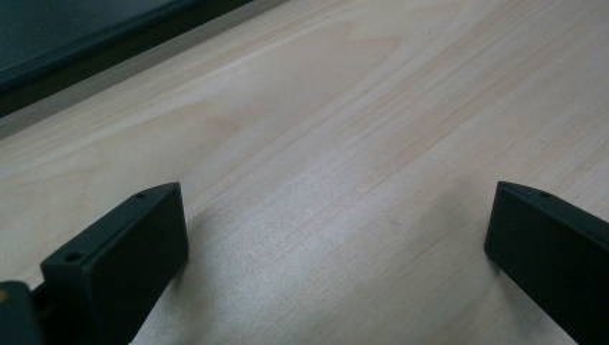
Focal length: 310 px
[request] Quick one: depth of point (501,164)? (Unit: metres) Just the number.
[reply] 0.145
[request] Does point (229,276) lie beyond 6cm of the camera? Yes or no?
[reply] yes
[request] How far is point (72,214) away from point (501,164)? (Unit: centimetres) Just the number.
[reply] 19.6
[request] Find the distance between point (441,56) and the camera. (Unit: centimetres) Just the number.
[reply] 17.8
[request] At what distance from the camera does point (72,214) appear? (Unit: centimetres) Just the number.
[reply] 13.5
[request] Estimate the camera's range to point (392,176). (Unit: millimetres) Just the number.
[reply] 143
